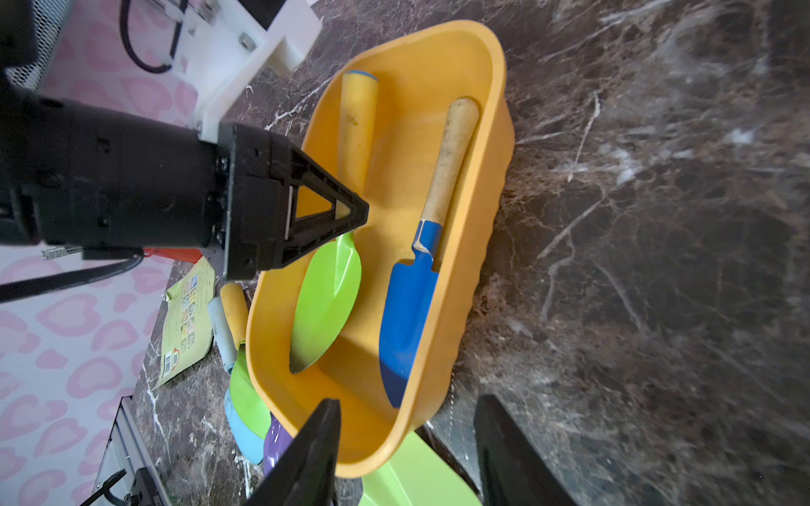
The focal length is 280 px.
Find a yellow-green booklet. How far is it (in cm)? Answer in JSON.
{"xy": [187, 325], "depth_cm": 45.5}
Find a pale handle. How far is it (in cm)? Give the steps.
Position in the image: (462, 114)
Edges: (435, 222), (467, 98)
Size in the image = sqrt((467 - 435)^2 + (222 - 98)^2) = 128 px
Actual size ≈ 8.5 cm
Distance = focal length * actual size / size in the image = 280 * 8.5 / 128 = 18.6 cm
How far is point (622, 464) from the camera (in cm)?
13.2
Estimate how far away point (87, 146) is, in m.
0.102
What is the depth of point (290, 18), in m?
0.145
